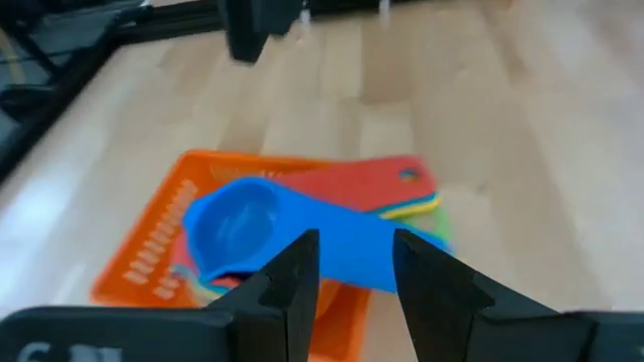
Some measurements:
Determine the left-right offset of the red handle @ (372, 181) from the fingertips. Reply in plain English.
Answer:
Looks like 1.4 centimetres to the right.
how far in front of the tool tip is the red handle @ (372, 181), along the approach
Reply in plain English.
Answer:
6.3 centimetres along the approach axis.
